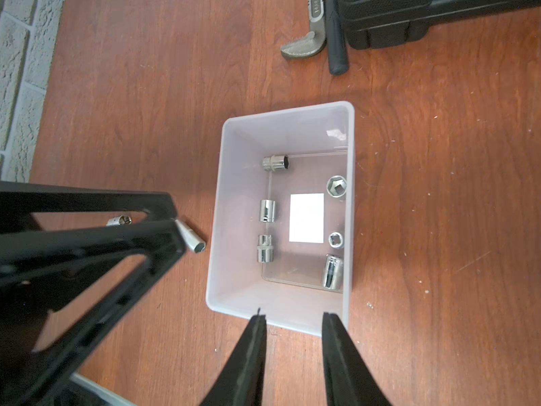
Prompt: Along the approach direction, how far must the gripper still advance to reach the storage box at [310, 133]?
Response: 13.8cm

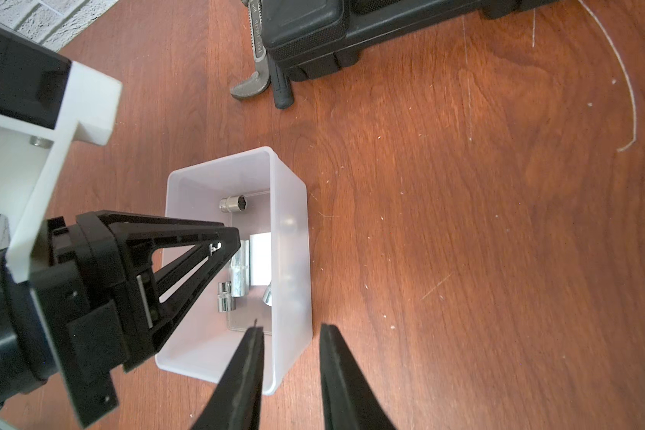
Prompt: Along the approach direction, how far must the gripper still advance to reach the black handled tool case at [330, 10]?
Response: 16.3cm

